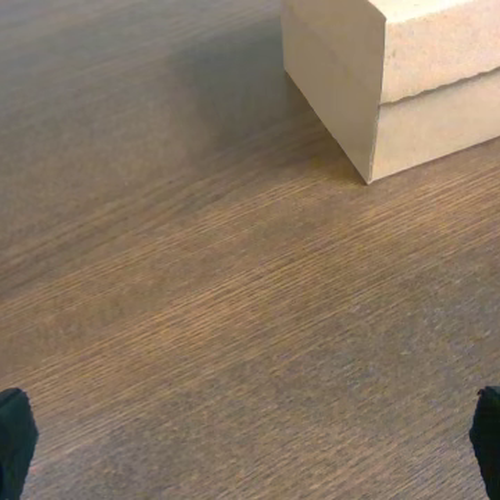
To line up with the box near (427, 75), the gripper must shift right.
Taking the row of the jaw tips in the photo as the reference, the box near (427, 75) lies above it.
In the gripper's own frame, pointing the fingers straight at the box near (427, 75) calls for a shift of 7.9 centimeters right and 5.3 centimeters up.
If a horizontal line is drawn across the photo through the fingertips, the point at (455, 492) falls below it.
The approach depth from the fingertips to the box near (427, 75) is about 15.5 centimeters.
